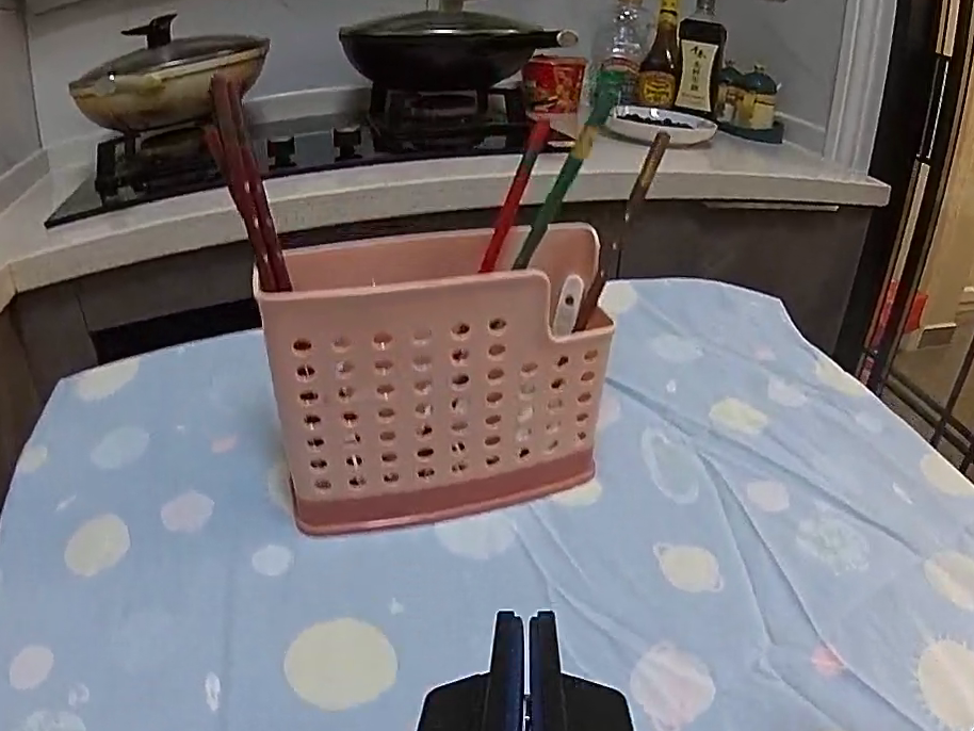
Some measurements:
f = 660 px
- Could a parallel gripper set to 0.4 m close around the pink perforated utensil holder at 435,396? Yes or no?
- yes
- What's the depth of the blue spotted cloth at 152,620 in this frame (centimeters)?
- About 29.7 cm.
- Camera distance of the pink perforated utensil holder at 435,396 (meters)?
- Maybe 0.326 m.
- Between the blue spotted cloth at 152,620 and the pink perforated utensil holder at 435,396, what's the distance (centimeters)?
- About 19.2 cm.
